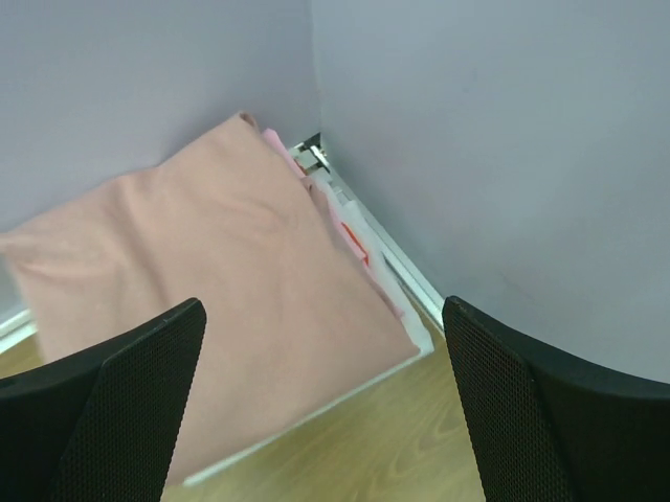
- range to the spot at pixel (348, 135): 41.4 cm
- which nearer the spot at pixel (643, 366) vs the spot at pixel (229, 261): the spot at pixel (643, 366)
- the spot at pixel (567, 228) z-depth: 23.1 cm
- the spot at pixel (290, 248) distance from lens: 33.0 cm
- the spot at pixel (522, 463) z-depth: 8.8 cm
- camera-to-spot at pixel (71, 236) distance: 32.3 cm
